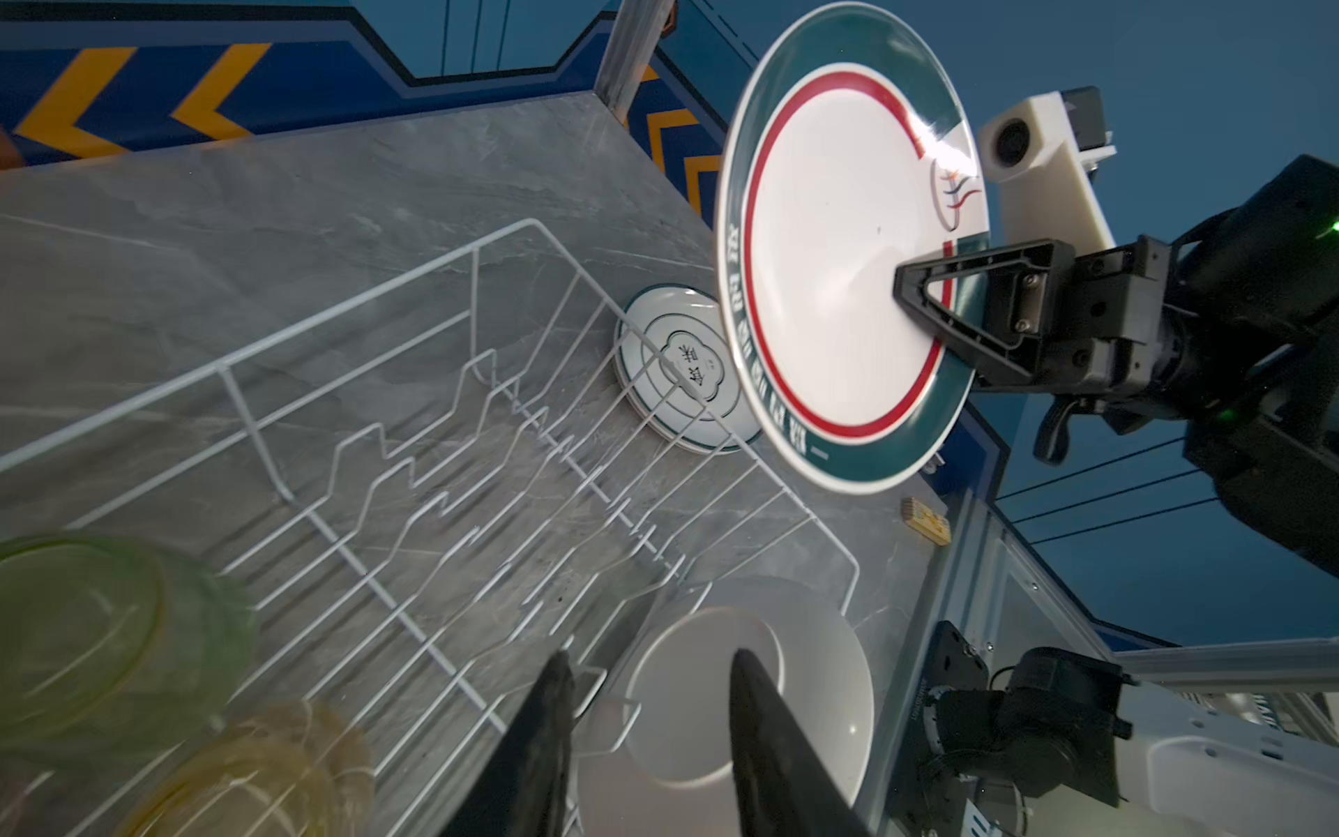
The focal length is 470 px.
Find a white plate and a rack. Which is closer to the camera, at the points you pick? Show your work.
White plate: at (676, 315), depth ≈ 49.5 cm
Rack: at (481, 530), depth ≈ 33.5 cm
Compare the depths: 33.5 < 49.5
Closer: rack
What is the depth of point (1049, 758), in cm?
33.1
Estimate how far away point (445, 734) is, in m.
0.28
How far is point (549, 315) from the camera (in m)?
0.45
